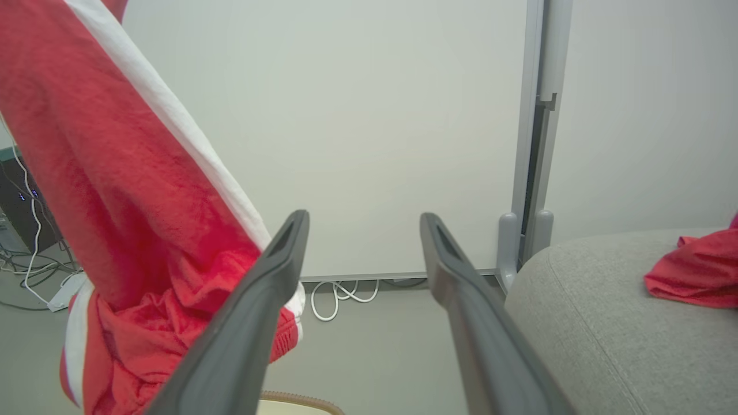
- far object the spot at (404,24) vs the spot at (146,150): The spot at (404,24).
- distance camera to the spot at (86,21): 0.123 meters.
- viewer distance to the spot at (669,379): 0.196 meters.
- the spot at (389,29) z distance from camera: 0.525 meters.
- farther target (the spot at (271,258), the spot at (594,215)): The spot at (594,215).
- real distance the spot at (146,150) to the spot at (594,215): 0.825 meters.
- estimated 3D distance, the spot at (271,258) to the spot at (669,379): 0.306 meters.
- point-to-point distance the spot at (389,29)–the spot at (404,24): 0.029 meters.
